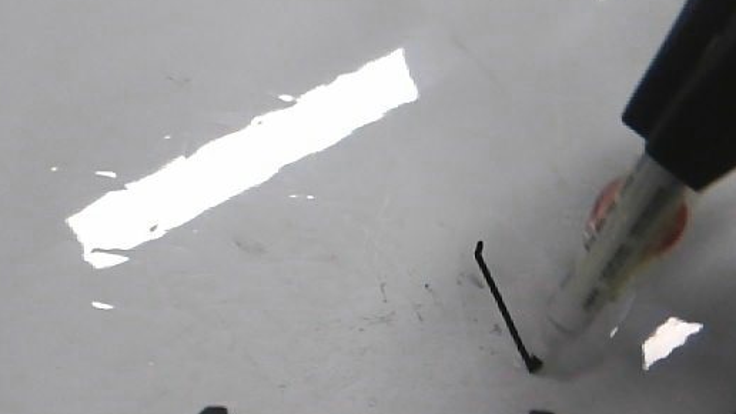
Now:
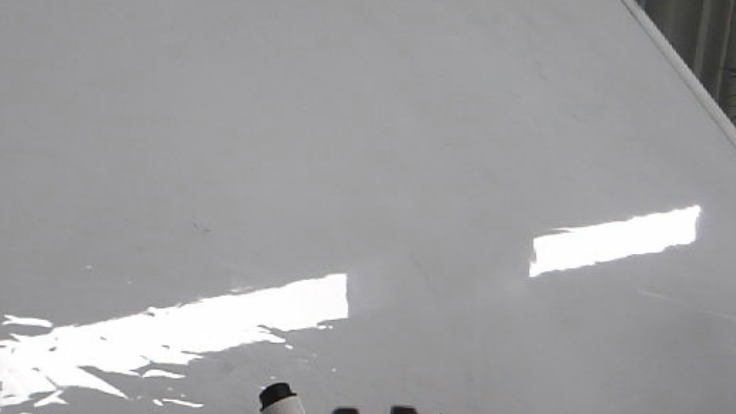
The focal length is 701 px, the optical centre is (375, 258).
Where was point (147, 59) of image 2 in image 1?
out of view
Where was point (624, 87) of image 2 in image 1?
out of view
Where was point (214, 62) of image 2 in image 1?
out of view
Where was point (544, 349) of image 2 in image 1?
hidden
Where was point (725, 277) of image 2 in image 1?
out of view
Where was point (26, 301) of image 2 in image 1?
out of view
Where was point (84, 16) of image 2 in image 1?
out of view
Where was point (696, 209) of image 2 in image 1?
out of view
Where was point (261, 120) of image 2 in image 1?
out of view
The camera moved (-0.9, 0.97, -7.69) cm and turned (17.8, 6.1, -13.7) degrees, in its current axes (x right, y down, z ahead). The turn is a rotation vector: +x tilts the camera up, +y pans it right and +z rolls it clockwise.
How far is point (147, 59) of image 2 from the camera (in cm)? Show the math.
Same point in image 1: out of view, so can't triangulate
Depth by eye ≈ 39.1 cm
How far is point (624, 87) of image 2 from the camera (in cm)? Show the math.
Same point in image 1: out of view, so can't triangulate
Depth by eye ≈ 58.6 cm
